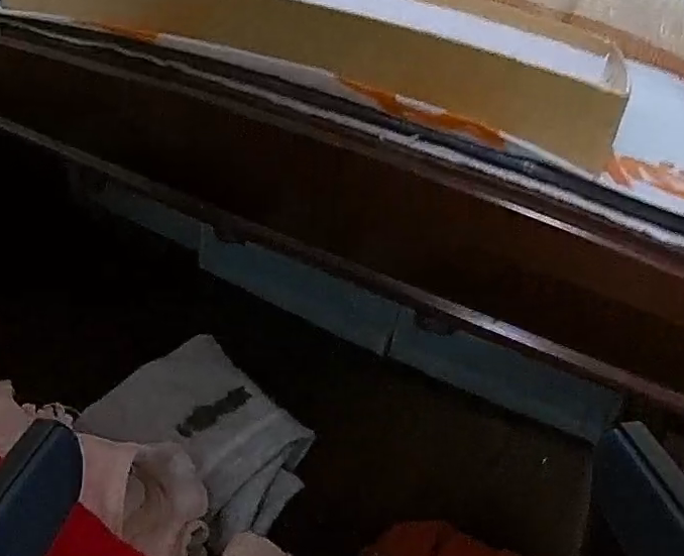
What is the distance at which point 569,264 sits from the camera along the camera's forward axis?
0.18 m

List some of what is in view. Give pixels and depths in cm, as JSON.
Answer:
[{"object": "grey folded garment", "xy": [228, 431], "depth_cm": 23.5}]

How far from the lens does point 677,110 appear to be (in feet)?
1.27

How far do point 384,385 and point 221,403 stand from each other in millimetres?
100

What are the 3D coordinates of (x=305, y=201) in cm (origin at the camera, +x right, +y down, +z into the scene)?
(-1.3, -2.6, 21.3)

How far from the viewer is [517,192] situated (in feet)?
0.59

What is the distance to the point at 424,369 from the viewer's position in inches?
13.09

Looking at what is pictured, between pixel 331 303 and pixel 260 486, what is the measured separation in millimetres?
140

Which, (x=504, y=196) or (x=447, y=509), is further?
(x=447, y=509)

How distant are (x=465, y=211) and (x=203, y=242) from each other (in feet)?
0.73

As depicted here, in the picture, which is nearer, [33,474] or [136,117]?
[33,474]

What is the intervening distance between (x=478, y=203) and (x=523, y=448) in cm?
16.5

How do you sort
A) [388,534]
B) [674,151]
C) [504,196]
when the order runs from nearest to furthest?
[504,196]
[388,534]
[674,151]

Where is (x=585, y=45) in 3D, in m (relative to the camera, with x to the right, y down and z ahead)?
(0.176, -0.165, 0.400)

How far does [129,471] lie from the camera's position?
0.18 metres

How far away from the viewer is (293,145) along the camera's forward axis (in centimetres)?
20.0

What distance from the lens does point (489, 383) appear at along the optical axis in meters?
0.32

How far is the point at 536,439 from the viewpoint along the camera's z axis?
0.30 metres
